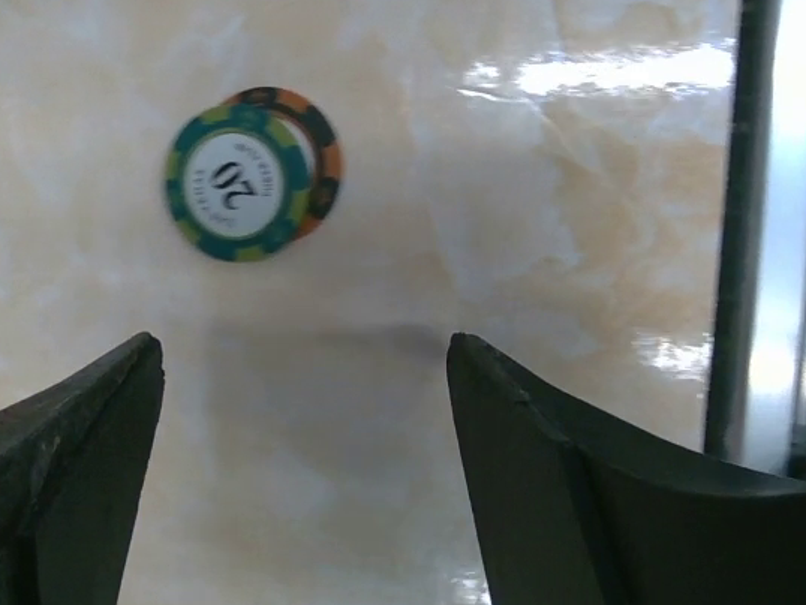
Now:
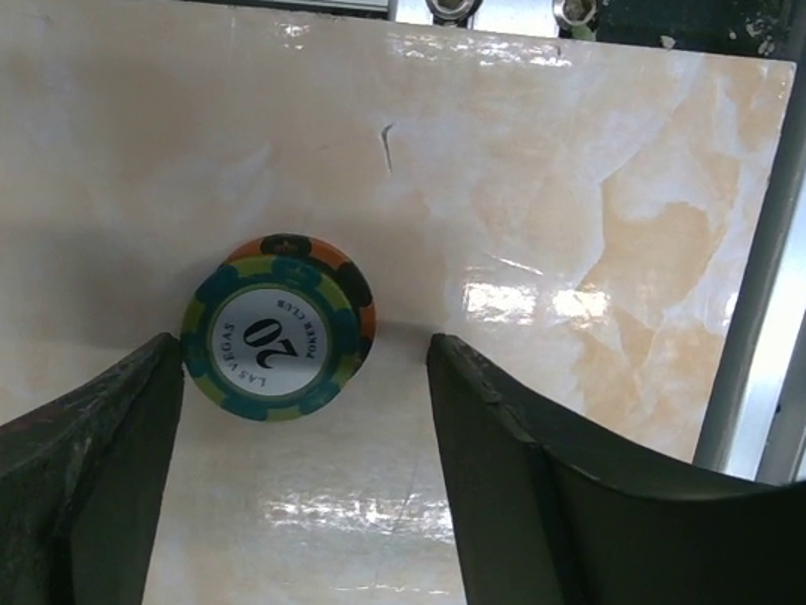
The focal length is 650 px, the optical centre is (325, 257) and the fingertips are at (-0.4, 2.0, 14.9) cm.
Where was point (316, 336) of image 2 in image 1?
[270, 175]
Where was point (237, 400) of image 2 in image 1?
[210, 241]
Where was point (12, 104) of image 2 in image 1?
[59, 12]
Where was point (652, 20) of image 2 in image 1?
out of view
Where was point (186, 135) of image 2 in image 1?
[179, 15]
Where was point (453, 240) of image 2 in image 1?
[411, 74]
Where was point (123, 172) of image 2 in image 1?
[135, 54]
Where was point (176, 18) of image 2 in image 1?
out of view
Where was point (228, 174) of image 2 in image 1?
[214, 42]
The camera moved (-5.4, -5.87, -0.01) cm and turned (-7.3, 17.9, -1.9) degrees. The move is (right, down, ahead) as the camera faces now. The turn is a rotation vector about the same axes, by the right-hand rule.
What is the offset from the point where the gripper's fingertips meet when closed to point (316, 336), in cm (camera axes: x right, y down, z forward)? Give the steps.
Match in image 1: (270, 175)
Lens distortion: small
Without the rotation = (270, 175) rotated by (7.3, -17.9, 1.9) degrees = (53, 72)
Disparity in y = 72 - 336 = -264 px
Pixels from centre = 72 - 257 = -185 px
Depth = (focal length * move down - pixels from centre * move ahead) / disparity = (650 * (-5.87) - (-185) * (-0.01)) / (-264) = (-3815.5 - 1.85) / (-264) = -3817.35 / (-264) = 14.5 cm
Right of the camera = (x - centre x) * depth / focal length = (316 - 325) * 14.5 / 650 = -0.2 cm
Down from the camera = (y - centre y) * depth / focal length = (336 - 257) * 14.5 / 650 = 1.8 cm
From the fingertips = (right, down, depth) - fingertips = (-0.2, 1.8, 14.5) - (-0.4, 2.0, 14.9) = (0.2, -0.2, -0.4) cm
Would closing now pinch that exact spot? yes
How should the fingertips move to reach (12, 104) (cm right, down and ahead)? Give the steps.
Match in image 1: (59, 12)
Lens distortion: small
Without the rotation = (59, 12) rotated by (7.3, -17.9, 1.9) degrees = (-242, -172)
Disparity in y = -172 - 104 = -276 px
Pixels from centre = -172 - 257 = -429 px
Depth = (focal length * move down - pixels from centre * move ahead) / disparity = (650 * (-5.87) - (-429) * (-0.01)) / (-276) = (-3815.5 - 4.29) / (-276) = -3819.79 / (-276) = 13.8 cm
Right of the camera = (x - centre x) * depth / focal length = (12 - 325) * 13.8 / 650 = -6.6 cm
Down from the camera = (y - centre y) * depth / focal length = (104 - 257) * 13.8 / 650 = -3.2 cm
From the fingertips = (right, down, depth) - fingertips = (-6.6, -3.2, 13.8) - (-0.4, 2.0, 14.9) = (-6.2, -5.2, -1.1) cm
Would closing now pinch that exact spot? no
